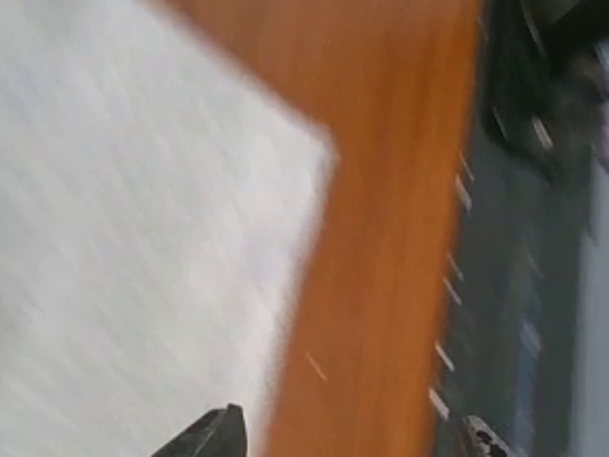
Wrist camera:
I want the one farther from the camera, the point at (468, 377) or the point at (231, 418).
1) the point at (231, 418) 2) the point at (468, 377)
2)

I want the one farther from the camera, the point at (364, 169) or the point at (296, 308).
1) the point at (296, 308) 2) the point at (364, 169)
2)

Tell me the distance from the viewpoint to the point at (316, 372).
1) 54 cm 2) 32 cm
2)

Please report the distance between the lens and the point at (92, 23).
1) 212 cm 2) 29 cm 3) 56 cm 4) 109 cm
2)

So how far is the point at (468, 377) from the point at (296, 308)?
1) 17 cm 2) 11 cm 3) 5 cm 4) 7 cm
2)

Camera distance of the point at (175, 63)?
1) 8 cm 2) 31 cm 3) 59 cm 4) 16 cm
2)

